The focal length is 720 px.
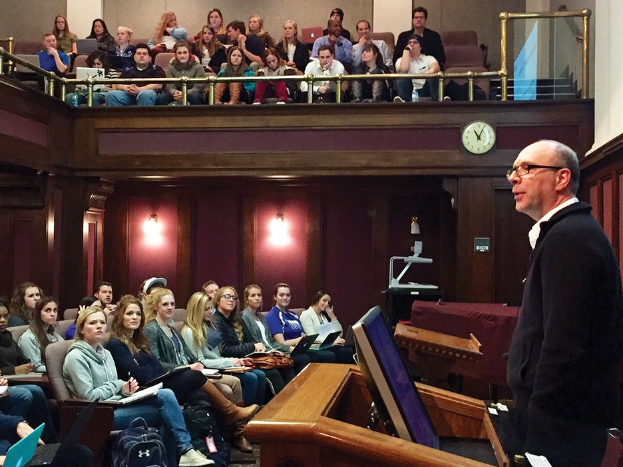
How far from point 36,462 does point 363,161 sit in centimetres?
491

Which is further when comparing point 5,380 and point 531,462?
point 5,380

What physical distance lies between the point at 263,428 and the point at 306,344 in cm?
497

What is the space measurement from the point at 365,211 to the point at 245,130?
253 centimetres

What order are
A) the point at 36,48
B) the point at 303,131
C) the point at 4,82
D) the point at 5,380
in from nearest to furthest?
the point at 5,380 → the point at 4,82 → the point at 303,131 → the point at 36,48

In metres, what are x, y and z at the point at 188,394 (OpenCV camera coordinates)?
(-0.76, 1.00, 4.47)

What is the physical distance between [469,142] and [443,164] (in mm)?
320

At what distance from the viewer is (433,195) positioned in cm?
897

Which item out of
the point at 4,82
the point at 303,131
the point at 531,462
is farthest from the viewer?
the point at 303,131

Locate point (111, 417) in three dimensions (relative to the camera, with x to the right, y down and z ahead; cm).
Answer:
(-98, 90, 355)

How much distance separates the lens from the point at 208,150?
726 centimetres

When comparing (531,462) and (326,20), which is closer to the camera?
(531,462)

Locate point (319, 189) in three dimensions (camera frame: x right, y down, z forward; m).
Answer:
(0.10, -0.55, 9.20)

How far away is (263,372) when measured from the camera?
540 centimetres

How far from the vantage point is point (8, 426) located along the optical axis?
3.16 m

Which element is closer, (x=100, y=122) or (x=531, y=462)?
(x=531, y=462)

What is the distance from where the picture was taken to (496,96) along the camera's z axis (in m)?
7.11

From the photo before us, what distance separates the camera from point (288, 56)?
8912 millimetres

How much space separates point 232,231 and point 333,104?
2903mm

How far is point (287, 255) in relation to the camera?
30.7ft

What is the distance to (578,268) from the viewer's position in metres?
1.65

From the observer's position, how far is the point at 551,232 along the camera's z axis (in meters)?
1.73

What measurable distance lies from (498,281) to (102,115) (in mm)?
4256
